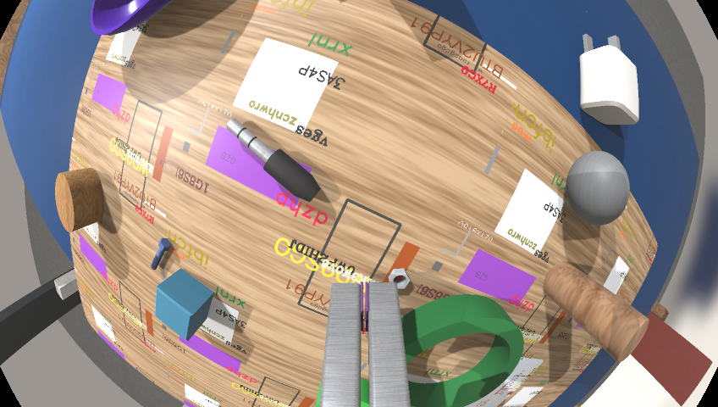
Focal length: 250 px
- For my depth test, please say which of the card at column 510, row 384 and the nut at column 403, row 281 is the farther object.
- The card is deeper.
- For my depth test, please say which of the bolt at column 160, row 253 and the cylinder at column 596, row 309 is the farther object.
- The bolt is deeper.
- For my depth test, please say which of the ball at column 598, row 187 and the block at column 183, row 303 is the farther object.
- The block is deeper.
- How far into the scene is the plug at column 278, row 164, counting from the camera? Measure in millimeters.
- 102 mm or so.
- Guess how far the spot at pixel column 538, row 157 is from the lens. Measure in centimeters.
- Roughly 11.1 cm from the viewpoint.
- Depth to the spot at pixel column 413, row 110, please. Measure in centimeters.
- Somewhere near 10.8 cm.
